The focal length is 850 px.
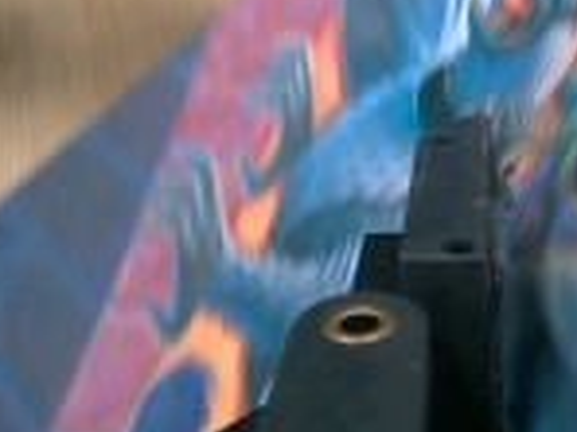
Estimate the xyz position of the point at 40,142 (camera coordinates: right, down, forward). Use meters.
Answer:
(-0.085, -0.028, 0.328)

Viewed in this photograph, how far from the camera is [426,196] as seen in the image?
9.0 centimetres

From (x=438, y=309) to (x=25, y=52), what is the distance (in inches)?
12.35

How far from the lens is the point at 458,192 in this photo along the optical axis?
9.0 centimetres

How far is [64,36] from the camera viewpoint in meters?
0.365

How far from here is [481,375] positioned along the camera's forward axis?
0.081m

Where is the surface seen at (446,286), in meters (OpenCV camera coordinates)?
(0.015, 0.007, 0.079)

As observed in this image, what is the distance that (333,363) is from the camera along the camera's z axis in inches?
2.70

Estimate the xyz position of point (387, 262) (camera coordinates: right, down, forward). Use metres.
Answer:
(0.011, 0.005, 0.091)

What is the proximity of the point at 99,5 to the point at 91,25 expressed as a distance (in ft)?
0.045

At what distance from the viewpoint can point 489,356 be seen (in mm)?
81

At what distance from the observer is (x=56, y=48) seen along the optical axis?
0.361 m

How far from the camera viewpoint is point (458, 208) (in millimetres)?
87

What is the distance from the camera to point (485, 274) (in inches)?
3.10

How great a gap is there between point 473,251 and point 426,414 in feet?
0.076
